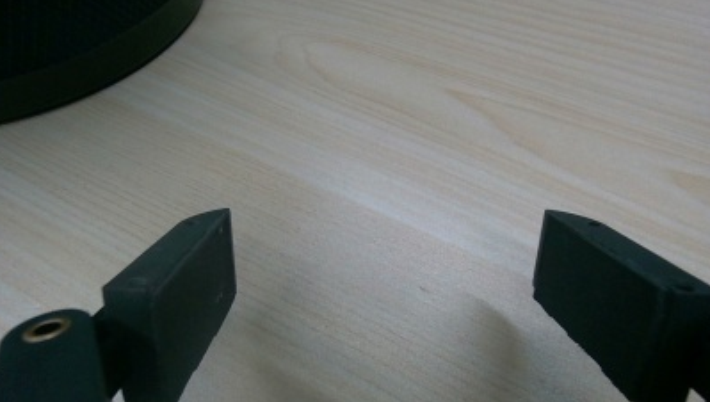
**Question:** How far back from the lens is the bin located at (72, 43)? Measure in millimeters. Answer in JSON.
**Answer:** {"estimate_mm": 143}

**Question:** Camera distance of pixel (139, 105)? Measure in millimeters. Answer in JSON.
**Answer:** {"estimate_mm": 156}

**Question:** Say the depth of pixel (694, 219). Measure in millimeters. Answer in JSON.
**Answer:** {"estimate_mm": 132}

